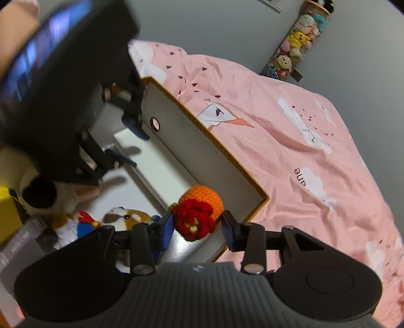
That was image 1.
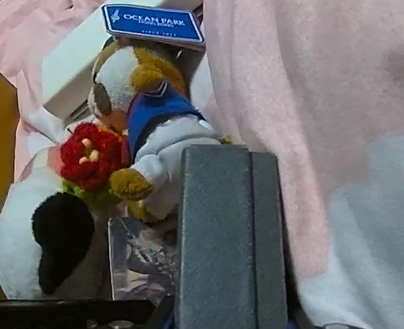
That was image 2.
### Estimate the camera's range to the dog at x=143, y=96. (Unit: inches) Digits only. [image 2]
9.6

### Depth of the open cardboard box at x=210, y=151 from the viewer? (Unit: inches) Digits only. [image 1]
8.9

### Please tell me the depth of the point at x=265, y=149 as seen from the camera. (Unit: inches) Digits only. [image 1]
15.1

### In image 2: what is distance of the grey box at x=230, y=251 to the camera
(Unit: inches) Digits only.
4.9

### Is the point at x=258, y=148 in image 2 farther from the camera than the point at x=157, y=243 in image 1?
yes

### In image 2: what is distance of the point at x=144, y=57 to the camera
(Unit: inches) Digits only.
10.0

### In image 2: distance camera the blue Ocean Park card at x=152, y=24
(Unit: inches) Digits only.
10.6

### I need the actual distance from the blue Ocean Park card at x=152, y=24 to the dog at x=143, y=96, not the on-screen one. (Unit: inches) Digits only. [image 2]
2.2

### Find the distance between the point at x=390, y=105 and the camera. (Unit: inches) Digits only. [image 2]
4.1

